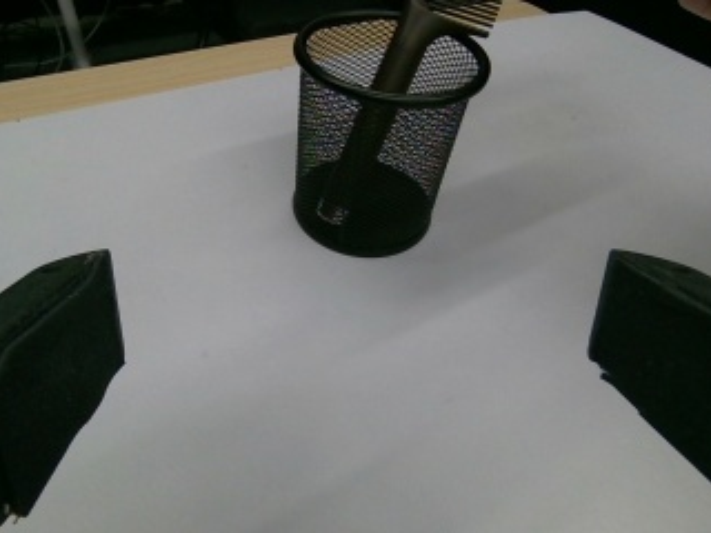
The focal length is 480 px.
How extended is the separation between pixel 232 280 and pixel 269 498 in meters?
0.11

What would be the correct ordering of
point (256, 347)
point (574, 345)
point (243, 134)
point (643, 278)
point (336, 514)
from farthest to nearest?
point (243, 134), point (574, 345), point (256, 347), point (336, 514), point (643, 278)

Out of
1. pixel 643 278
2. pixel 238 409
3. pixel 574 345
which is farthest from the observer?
pixel 574 345

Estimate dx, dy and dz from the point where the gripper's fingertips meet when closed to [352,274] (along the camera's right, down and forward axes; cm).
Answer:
(-0.5, 0.2, 14.8)

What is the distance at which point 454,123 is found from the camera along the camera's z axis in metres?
0.22

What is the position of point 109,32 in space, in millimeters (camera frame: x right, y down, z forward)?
(-893, -852, 1687)

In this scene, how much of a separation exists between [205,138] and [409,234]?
159mm

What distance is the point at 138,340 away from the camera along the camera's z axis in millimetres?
217

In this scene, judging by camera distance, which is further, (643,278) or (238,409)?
(238,409)

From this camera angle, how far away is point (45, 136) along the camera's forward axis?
30.4cm

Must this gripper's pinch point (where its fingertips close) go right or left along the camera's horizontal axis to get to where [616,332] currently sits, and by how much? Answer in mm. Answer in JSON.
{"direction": "right", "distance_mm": 43}

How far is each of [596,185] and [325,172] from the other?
20.7cm

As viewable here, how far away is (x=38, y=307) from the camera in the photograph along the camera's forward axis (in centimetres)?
6.7

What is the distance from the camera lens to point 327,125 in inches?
8.66

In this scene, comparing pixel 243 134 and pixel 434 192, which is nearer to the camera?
pixel 434 192

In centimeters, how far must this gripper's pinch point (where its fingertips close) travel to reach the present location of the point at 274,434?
11.4

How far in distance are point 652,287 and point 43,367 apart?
0.308ft

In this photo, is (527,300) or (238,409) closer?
(238,409)

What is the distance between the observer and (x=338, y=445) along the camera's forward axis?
0.20 meters

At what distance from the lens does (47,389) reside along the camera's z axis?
68mm

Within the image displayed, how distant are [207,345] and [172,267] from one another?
0.05 metres

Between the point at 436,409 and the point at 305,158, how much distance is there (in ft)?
0.45

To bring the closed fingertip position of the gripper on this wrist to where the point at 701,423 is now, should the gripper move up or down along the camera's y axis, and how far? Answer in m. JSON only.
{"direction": "down", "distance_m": 0.021}

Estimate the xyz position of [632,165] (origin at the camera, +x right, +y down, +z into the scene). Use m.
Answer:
(0.201, -0.074, 0.363)

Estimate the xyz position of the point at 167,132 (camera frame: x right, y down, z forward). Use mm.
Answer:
(-130, -93, 325)

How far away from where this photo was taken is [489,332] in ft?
0.81

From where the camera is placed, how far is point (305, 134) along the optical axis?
9.37 inches
